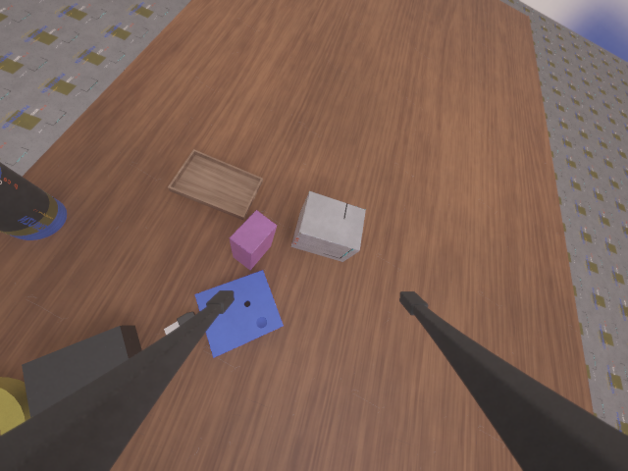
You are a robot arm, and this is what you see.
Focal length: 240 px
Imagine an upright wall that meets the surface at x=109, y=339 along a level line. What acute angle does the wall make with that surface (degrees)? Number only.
90

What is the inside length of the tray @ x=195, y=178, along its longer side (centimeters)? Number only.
10

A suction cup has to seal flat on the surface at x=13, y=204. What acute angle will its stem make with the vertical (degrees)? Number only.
90

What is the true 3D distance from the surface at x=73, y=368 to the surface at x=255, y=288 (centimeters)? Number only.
17

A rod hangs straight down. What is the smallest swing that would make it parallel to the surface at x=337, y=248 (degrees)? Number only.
1

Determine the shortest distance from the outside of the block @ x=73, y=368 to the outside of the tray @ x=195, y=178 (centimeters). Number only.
16

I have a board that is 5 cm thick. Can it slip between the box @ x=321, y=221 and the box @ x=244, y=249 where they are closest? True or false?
False

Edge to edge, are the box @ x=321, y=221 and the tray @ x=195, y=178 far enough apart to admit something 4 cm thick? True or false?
True

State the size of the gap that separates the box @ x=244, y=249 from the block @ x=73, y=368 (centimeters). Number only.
13

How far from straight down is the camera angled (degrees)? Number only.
25

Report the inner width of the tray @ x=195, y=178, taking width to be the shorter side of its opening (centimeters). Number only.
6

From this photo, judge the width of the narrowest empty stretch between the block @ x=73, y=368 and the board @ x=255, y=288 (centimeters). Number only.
6

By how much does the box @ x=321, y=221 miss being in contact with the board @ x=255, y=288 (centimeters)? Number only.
5

